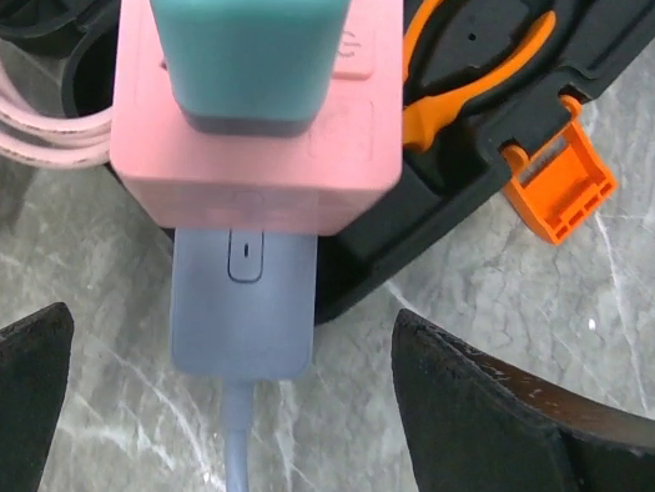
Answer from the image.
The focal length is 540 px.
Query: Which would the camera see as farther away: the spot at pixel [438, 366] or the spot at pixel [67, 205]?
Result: The spot at pixel [67, 205]
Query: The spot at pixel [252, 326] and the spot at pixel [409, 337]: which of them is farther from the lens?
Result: The spot at pixel [252, 326]
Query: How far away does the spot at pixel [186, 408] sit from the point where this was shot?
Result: Approx. 0.215 m
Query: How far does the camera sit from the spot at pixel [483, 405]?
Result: Approx. 0.092 m
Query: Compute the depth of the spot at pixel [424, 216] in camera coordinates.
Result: Approx. 0.205 m
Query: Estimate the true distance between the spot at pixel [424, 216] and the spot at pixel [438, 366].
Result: Approx. 0.099 m
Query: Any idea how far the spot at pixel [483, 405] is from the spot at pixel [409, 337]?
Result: Approx. 0.043 m
